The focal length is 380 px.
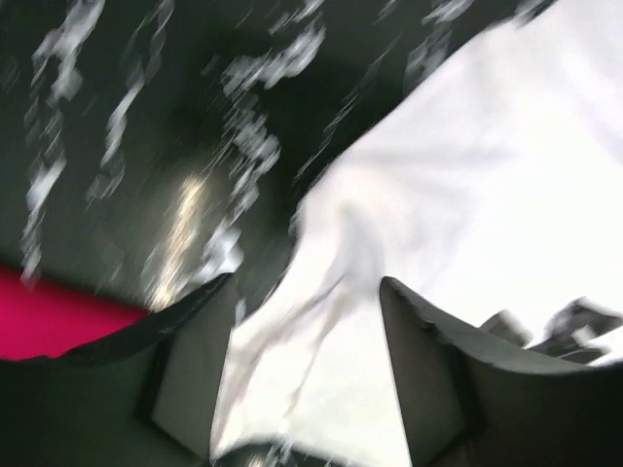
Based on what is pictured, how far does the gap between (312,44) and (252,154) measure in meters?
0.083

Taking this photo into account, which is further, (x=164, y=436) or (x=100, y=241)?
(x=100, y=241)

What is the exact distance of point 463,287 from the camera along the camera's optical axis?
294 mm

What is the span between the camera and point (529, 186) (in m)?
0.283

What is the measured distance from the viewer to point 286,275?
10.95 inches

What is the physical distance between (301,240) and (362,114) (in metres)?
0.098

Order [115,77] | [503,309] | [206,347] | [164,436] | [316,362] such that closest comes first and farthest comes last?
[164,436] < [206,347] < [115,77] < [316,362] < [503,309]

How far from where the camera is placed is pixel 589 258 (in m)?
0.301

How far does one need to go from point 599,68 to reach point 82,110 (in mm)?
357

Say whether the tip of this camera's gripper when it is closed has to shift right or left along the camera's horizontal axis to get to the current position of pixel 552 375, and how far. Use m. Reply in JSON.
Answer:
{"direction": "right", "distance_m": 0.031}

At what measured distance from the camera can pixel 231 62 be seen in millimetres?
247

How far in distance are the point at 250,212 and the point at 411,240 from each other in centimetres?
11.9

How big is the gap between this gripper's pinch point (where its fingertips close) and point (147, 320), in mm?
67

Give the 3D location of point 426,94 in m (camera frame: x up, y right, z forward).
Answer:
(0.099, 0.079, 0.261)

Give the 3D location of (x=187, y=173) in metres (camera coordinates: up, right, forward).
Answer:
(0.043, -0.085, 0.258)

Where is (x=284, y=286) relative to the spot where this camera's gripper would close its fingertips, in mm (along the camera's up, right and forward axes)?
(-17, -19, 130)

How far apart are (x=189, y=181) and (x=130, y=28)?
0.101m

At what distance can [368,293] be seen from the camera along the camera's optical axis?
10.87 inches

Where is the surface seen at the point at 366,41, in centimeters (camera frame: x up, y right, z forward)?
(13.1, 3.6, 25.3)

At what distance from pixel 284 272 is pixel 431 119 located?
151 mm

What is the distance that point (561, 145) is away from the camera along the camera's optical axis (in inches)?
10.97

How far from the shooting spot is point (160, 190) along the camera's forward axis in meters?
0.258

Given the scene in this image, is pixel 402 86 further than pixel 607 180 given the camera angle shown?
No

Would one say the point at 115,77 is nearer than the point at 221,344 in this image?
No

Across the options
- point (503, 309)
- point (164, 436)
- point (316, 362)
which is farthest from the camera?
point (503, 309)

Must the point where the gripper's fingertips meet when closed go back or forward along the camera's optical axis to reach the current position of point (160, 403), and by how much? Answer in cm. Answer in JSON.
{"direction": "back", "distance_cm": 7.1}

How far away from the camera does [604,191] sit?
0.290 m
